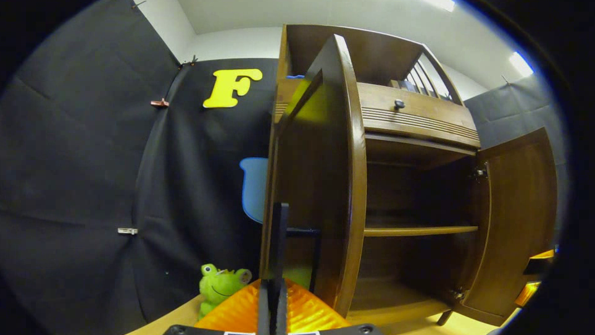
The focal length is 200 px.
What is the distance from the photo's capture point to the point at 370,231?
0.35 meters

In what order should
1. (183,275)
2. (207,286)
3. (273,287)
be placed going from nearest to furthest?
(273,287) < (207,286) < (183,275)

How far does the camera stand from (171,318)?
11.64 inches

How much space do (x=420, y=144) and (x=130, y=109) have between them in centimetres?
108.6

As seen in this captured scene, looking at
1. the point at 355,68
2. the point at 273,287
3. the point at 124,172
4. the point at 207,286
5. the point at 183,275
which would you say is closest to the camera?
the point at 273,287

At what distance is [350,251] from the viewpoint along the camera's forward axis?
0.11 metres

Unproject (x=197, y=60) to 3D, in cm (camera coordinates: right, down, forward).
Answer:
(-65.7, -88.6, 107.9)

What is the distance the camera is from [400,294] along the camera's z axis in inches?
18.54

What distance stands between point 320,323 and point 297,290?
0.114 ft

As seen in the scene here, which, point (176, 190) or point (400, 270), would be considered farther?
point (176, 190)

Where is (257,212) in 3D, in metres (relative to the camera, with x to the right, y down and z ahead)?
(-0.171, 0.223, 0.823)

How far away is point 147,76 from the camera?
2.303ft

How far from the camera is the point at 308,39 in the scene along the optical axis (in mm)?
683

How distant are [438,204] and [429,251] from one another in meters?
0.20

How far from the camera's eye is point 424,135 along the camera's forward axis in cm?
40.0

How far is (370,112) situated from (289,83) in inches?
8.23

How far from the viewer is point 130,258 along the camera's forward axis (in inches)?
21.18

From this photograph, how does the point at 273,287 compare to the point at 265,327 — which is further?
the point at 273,287

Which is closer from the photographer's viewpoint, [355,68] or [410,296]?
[410,296]

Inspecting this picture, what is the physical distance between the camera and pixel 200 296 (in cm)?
46.6

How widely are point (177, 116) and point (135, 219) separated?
63.1 centimetres

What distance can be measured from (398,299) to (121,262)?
1.07 metres

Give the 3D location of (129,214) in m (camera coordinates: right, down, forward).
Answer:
(-0.723, 0.212, 0.606)
